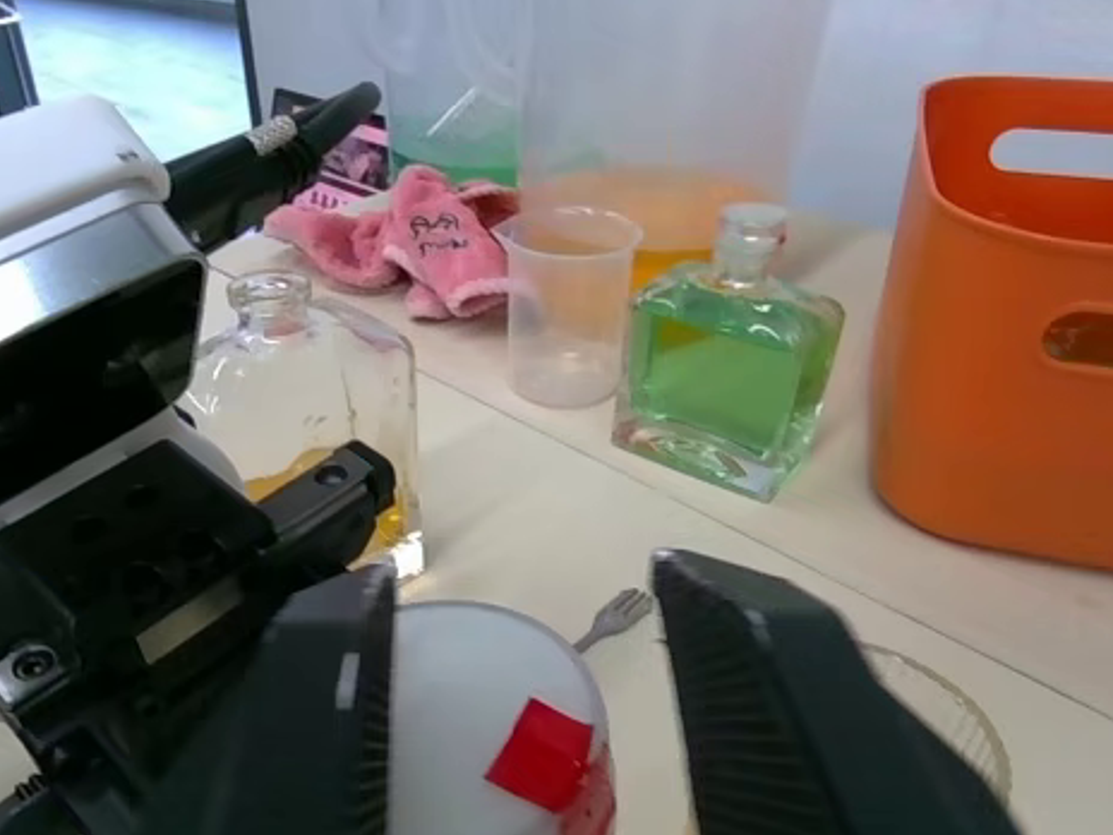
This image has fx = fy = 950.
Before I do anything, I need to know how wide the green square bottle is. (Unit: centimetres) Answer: 9.3
